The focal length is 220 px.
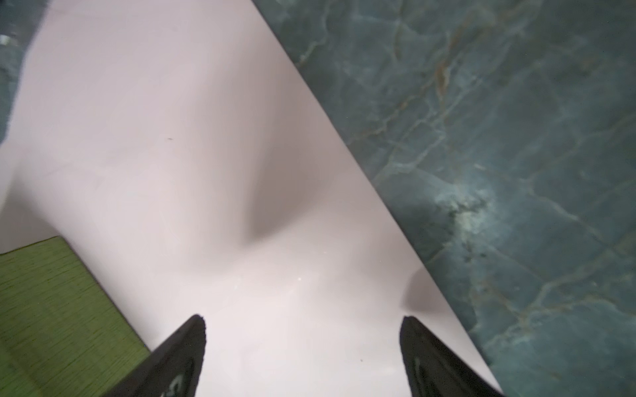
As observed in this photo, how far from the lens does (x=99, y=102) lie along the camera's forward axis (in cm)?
12.5

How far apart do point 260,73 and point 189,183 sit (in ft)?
0.22

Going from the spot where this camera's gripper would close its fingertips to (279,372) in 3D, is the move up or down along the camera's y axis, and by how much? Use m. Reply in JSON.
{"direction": "down", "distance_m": 0.053}

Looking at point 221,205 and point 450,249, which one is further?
point 221,205

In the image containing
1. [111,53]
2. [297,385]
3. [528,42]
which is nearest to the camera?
[528,42]

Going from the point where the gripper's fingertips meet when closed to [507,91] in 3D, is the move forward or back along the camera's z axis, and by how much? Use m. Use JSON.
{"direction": "back", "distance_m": 0.019}

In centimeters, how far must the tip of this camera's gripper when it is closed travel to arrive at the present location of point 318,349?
4.6

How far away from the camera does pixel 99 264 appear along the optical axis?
16.6 cm

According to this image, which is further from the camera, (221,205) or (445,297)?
(221,205)

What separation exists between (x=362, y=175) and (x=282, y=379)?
0.434ft

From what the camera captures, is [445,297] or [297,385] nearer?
[445,297]

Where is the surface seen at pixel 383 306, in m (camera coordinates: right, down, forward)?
(0.038, 0.050, 0.109)

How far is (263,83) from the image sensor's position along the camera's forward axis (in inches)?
3.83

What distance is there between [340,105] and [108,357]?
21.6 centimetres

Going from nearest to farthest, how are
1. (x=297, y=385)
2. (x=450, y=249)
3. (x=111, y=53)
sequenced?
(x=450, y=249) → (x=111, y=53) → (x=297, y=385)

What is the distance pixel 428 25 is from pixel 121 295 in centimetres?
23.9

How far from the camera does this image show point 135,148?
126 mm

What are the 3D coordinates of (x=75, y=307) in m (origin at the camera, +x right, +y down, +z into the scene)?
(-0.160, 0.071, 0.155)

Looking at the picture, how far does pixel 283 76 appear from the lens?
0.309ft

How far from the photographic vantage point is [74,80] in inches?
4.98

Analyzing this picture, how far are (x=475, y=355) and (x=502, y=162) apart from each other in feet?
0.27

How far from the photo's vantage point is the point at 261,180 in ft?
0.36

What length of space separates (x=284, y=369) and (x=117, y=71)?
0.18 metres

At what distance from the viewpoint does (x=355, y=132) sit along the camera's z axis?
0.303ft

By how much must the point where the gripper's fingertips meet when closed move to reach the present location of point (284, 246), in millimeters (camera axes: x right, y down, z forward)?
(-10, -27, 22)

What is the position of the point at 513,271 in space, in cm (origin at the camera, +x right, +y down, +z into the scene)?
(8.4, 2.7, 8.9)

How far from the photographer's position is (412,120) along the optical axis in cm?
8.5
